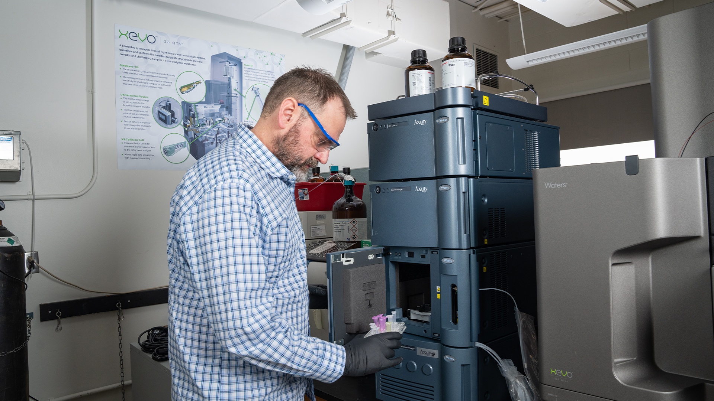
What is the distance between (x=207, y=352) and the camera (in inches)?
37.3

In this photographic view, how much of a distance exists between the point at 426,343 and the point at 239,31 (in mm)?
2031

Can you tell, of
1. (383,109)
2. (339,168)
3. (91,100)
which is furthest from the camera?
(339,168)

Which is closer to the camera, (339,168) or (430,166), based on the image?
(430,166)

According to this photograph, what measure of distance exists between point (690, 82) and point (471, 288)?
0.72 m

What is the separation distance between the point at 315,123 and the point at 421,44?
204 centimetres

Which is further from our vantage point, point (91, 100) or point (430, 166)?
point (91, 100)

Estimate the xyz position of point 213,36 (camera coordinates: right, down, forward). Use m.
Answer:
(-0.76, -0.88, 2.40)

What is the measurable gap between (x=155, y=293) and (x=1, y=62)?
1.16m

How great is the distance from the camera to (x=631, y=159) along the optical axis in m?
0.74

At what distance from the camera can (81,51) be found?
2010mm

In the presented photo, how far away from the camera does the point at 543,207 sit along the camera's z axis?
2.79 feet

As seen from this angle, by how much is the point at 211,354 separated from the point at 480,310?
680 millimetres

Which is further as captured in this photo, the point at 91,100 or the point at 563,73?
the point at 563,73

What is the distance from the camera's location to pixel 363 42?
2.75 m

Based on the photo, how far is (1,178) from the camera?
1.77 meters

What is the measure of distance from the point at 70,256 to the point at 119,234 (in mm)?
212

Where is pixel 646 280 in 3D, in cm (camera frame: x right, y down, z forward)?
(51, 14, 80)

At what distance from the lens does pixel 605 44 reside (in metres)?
1.96

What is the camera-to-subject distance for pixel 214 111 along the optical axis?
2.38 metres

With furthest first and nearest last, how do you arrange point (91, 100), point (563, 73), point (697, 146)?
point (563, 73) > point (91, 100) > point (697, 146)

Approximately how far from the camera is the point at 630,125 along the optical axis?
143 inches

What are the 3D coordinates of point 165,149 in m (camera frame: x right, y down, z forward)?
(-0.95, -0.25, 2.24)
